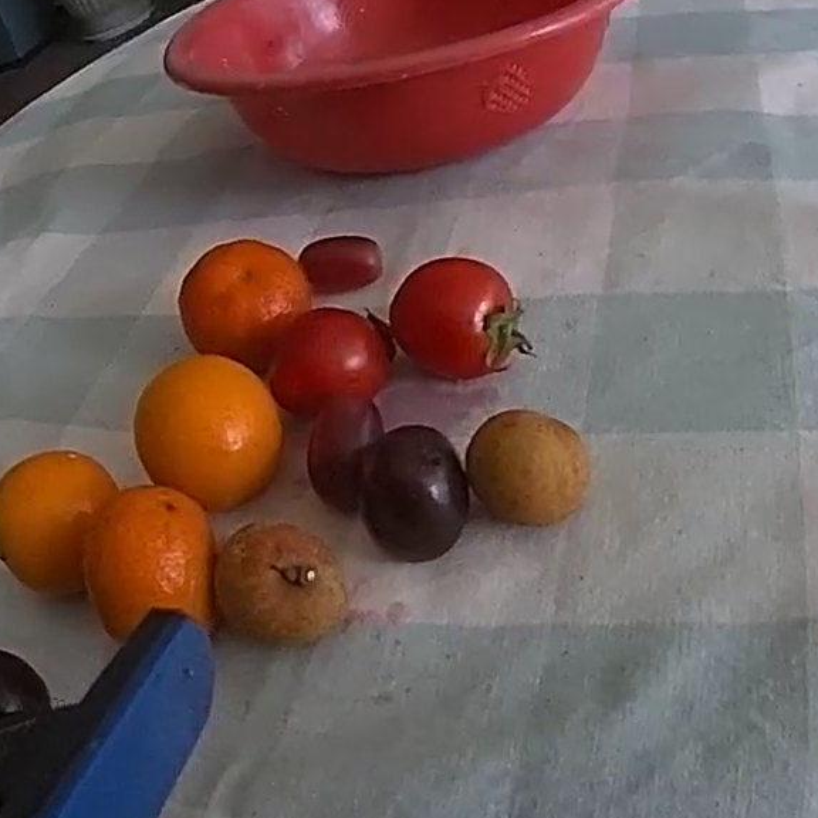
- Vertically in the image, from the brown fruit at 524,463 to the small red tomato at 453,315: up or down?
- Up
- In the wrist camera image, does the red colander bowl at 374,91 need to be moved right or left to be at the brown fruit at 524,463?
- Right
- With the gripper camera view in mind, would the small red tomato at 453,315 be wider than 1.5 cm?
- Yes
